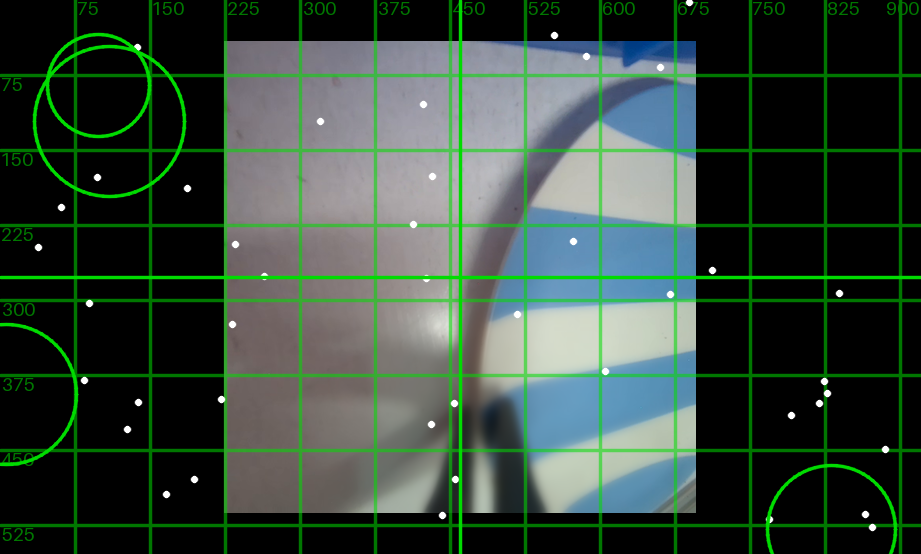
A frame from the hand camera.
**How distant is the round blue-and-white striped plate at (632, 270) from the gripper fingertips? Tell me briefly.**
3.5 inches.

